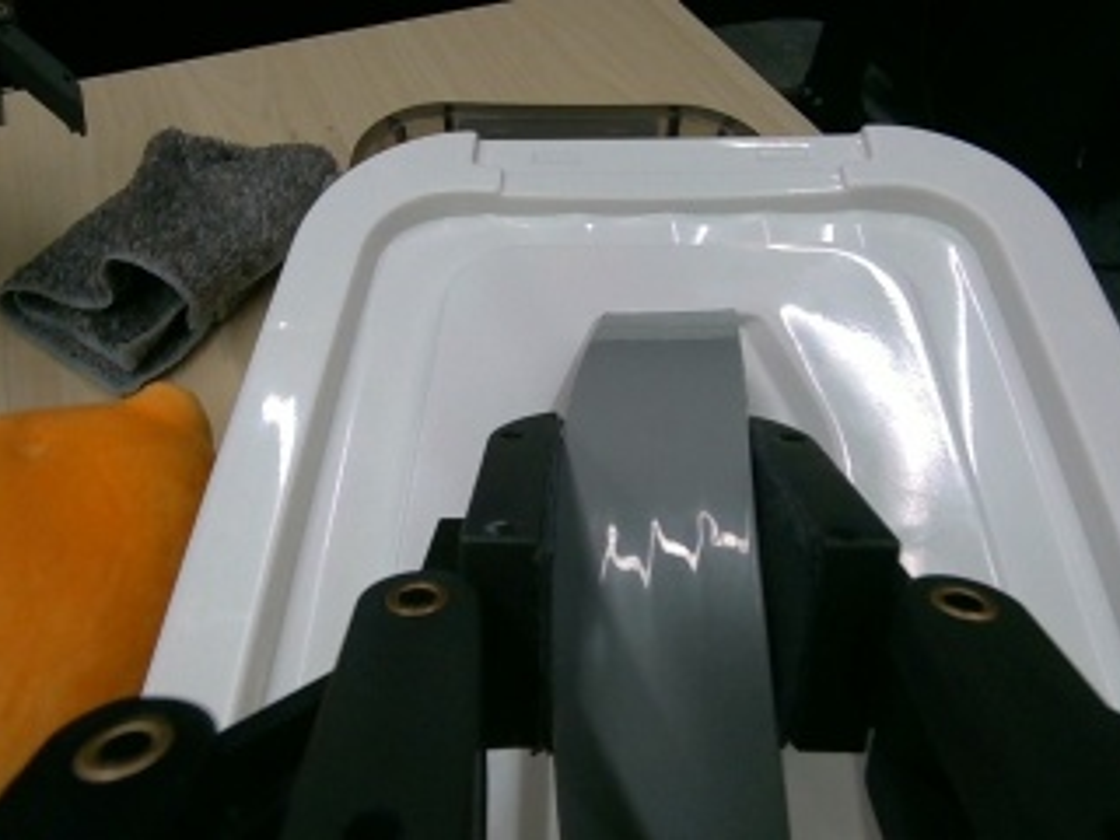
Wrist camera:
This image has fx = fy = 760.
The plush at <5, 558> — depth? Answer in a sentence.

The camera is separated from the plush at <5, 558> by 21.5 cm.

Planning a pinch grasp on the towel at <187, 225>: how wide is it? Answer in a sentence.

Edge to edge, the towel at <187, 225> spans 8.3 cm.

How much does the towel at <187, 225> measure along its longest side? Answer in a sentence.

A ruler laid along the towel at <187, 225> would read about 16.9 cm.

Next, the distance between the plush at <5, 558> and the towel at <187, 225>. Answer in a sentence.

The Euclidean distance from the plush at <5, 558> to the towel at <187, 225> measures 20.3 cm.

